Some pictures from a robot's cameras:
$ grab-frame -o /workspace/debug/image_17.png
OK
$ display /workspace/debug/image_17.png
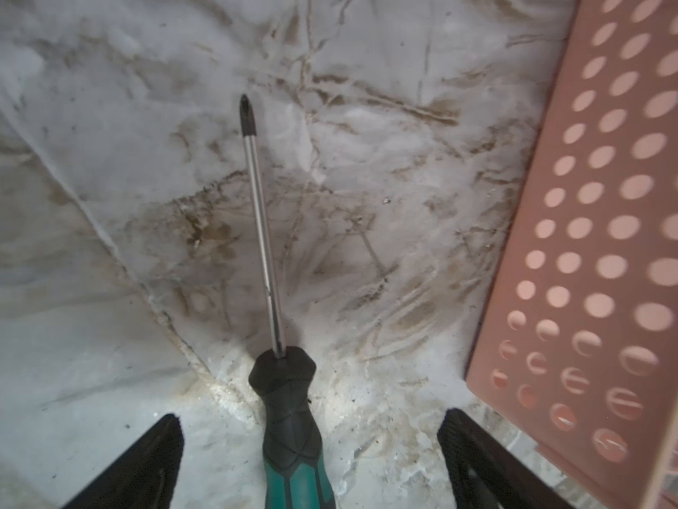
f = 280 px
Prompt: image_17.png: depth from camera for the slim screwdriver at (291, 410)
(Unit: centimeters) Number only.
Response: 11.4

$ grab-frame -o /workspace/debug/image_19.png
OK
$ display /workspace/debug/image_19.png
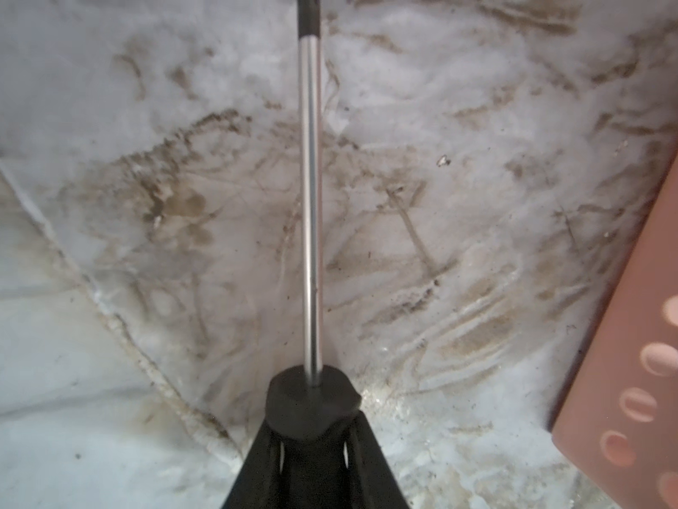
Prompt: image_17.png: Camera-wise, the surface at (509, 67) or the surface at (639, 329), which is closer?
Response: surface at (639, 329)

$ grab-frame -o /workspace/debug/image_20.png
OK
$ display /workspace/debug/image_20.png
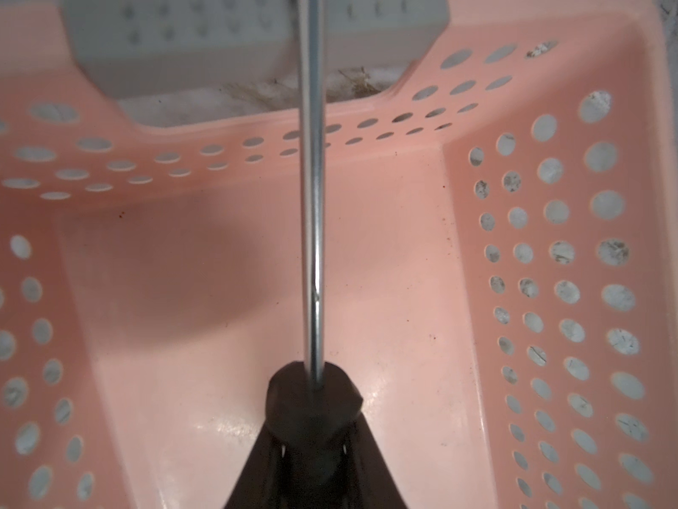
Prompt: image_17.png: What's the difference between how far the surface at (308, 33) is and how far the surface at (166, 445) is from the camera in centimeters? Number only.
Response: 4.6

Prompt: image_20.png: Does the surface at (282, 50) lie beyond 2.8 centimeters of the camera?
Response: yes

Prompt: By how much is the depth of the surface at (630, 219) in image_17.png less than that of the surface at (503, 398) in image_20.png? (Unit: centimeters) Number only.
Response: 3.3

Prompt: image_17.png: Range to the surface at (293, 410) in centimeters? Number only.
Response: 11.4

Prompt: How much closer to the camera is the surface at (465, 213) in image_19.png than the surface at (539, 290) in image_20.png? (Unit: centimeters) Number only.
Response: 2.8

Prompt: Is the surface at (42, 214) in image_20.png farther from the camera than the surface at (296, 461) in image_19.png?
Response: yes

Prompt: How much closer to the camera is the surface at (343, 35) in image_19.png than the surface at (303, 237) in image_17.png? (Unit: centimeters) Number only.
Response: 4.9

